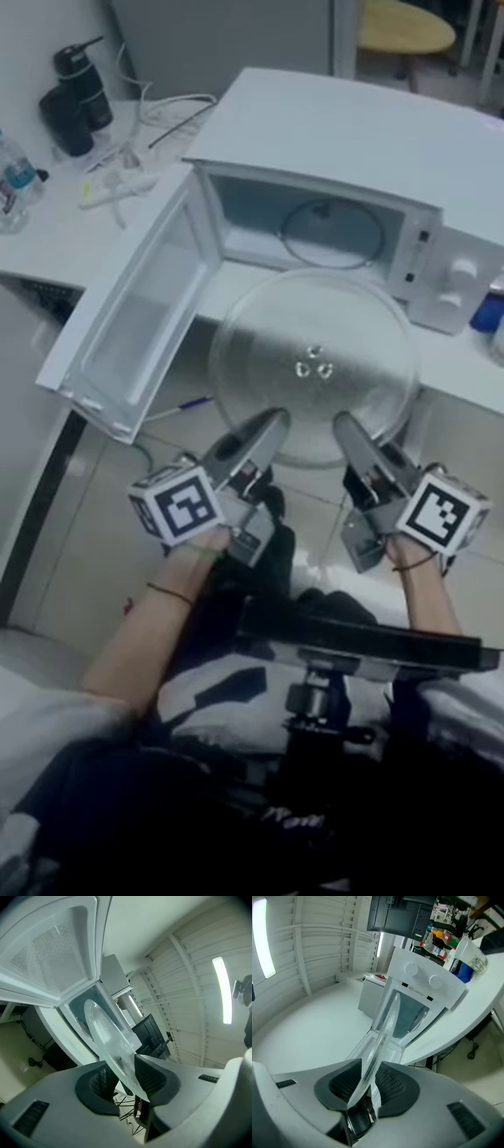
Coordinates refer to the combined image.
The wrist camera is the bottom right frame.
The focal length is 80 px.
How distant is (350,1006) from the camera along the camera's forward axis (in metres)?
1.46

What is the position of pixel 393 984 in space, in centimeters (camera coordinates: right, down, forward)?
(6.2, -14.8, 28.5)

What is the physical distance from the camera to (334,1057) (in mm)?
813

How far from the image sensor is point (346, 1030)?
3.577 ft

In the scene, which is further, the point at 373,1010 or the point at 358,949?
the point at 358,949

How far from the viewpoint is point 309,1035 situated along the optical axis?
0.87m

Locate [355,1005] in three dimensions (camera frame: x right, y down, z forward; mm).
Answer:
(-450, -330, 1494)

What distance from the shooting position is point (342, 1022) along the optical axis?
3.854 feet

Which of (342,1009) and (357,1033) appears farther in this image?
(342,1009)

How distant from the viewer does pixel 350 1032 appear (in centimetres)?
108.8

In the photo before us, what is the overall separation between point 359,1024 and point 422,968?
1127 mm

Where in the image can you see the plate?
(381,1035)

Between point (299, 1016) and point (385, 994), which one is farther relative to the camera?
point (299, 1016)

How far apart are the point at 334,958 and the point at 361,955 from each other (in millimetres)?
1179

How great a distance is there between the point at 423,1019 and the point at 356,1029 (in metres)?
0.99

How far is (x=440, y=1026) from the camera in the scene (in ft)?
0.83

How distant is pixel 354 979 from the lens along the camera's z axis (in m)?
1.81

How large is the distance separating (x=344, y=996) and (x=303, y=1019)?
1.02 meters
